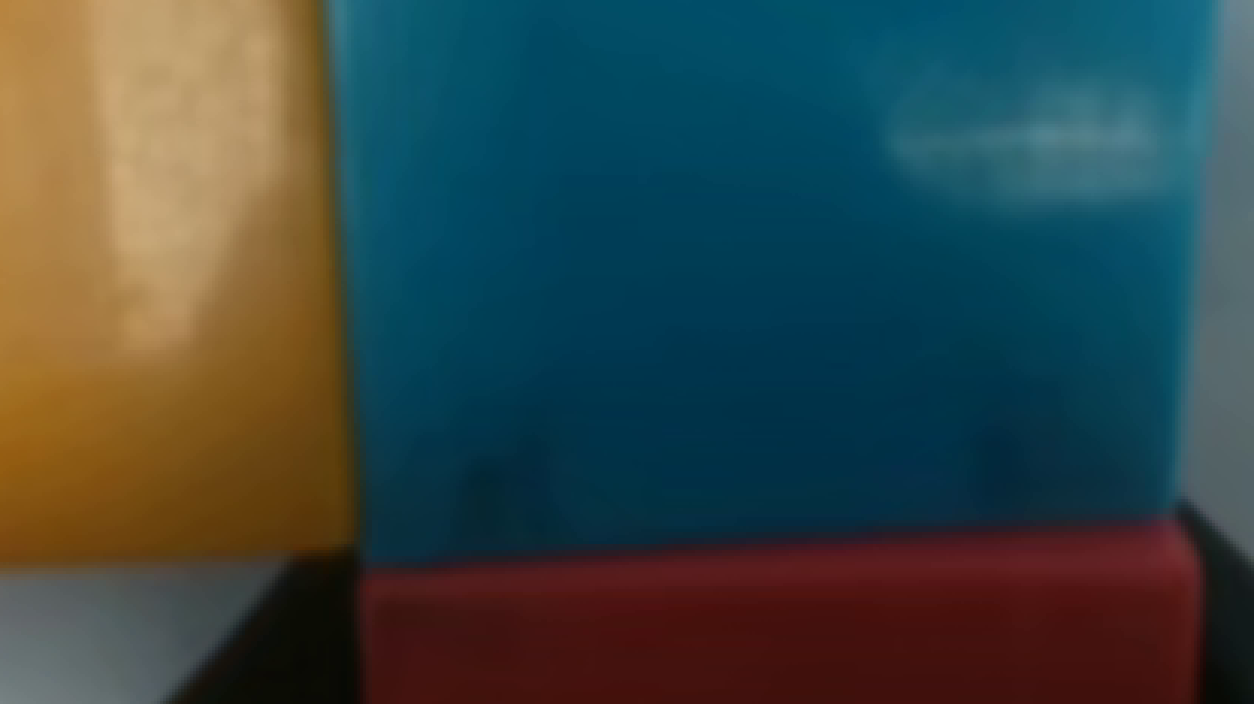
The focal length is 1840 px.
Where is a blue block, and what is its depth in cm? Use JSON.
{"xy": [772, 92], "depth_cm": 8.6}
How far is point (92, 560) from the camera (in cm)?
9.1
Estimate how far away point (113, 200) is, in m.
0.09
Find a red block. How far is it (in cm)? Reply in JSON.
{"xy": [778, 684], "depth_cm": 9.1}
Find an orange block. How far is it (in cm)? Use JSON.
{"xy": [13, 113], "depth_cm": 8.7}
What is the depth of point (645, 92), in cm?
8.6
